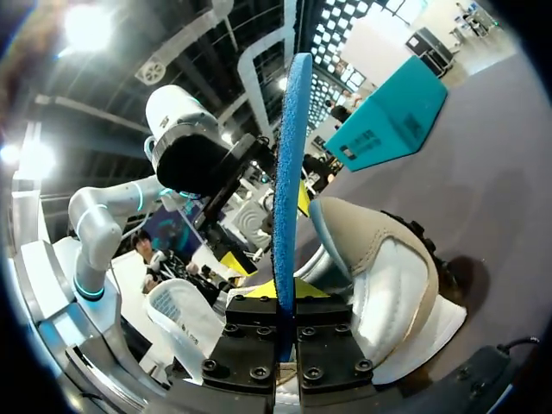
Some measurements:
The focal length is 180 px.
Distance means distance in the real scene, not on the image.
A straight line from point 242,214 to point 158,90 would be 3.00 m long.
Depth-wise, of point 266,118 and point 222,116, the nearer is point 222,116.
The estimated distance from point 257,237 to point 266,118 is 6.06 m.
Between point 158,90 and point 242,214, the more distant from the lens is point 242,214.
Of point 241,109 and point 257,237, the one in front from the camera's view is point 257,237.
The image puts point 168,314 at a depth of 0.09 m.
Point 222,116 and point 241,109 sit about 0.78 m from each other.
